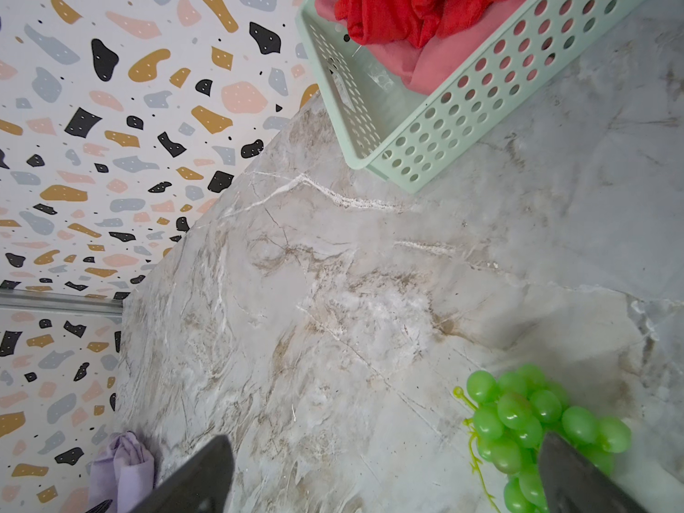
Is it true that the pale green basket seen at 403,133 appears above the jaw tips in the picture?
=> Yes.
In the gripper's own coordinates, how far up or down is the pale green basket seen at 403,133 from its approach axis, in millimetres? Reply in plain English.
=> Relative to where the jaws point in the wrist view, the pale green basket seen at 403,133 is 70 millimetres up.
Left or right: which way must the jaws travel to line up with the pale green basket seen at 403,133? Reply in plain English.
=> The pale green basket seen at 403,133 is positioned to the gripper's right.
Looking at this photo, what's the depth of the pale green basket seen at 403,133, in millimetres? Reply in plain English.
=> The depth of the pale green basket seen at 403,133 is 239 millimetres.
